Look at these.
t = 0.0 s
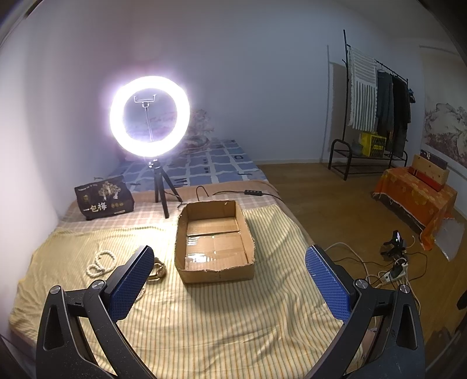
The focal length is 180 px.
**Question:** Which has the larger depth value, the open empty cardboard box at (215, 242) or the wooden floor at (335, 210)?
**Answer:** The wooden floor.

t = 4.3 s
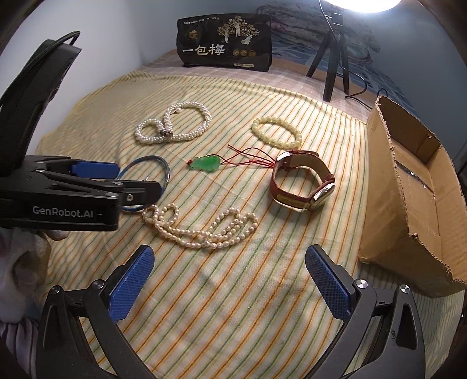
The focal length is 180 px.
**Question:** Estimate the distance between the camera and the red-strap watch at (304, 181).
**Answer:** 0.165 m.

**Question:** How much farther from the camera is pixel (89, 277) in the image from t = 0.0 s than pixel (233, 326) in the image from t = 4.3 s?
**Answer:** 0.239 m.

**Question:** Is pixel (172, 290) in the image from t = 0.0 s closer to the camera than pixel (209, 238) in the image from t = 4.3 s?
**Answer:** No.

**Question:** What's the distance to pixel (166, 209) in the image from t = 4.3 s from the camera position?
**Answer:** 0.152 m.

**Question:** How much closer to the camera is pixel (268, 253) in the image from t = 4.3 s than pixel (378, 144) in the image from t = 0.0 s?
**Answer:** 1.424 m.

